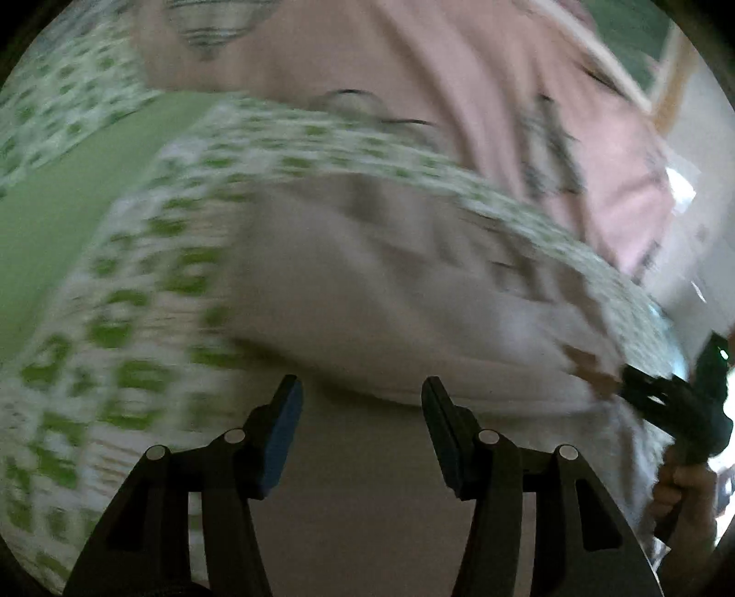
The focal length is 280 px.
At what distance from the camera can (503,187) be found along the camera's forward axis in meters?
0.432

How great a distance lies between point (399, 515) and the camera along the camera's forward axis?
129 mm

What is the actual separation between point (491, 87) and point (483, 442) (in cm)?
46.6

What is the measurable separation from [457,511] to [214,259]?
24.2cm

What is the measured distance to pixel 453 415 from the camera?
0.289 feet

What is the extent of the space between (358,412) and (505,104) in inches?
18.58

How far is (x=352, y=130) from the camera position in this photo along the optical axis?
34.7 centimetres

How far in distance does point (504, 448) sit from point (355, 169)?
316mm

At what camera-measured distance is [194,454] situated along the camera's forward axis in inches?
2.67

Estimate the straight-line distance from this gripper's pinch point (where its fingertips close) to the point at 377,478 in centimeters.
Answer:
6.4

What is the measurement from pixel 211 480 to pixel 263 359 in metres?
0.111

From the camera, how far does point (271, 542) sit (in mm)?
102

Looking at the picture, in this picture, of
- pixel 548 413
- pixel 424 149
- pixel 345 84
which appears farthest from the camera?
pixel 424 149

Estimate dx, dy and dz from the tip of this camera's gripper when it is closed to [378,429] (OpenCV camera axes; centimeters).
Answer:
(1.0, 3.8, 2.8)

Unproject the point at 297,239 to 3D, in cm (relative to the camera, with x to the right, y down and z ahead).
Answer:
(-5.1, -5.4, 21.7)

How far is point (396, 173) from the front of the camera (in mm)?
328

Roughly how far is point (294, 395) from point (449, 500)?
125 mm

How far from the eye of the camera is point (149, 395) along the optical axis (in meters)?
0.123

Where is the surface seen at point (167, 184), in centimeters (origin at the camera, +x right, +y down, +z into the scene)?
(-18.4, -11.7, 20.3)

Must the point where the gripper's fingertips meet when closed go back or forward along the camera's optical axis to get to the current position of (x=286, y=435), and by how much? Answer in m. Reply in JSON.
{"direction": "back", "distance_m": 0.043}

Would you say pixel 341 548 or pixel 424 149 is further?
pixel 424 149

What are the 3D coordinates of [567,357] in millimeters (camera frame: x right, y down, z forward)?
(233, 56, 257)

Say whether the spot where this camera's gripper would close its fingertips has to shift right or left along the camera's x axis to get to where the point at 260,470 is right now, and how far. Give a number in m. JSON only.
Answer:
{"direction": "left", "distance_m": 0.029}

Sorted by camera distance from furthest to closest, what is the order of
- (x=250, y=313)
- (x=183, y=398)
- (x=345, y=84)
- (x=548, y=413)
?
(x=345, y=84) → (x=548, y=413) → (x=250, y=313) → (x=183, y=398)

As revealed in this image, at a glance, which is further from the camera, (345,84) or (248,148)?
(345,84)

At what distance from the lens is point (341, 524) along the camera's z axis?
0.118m
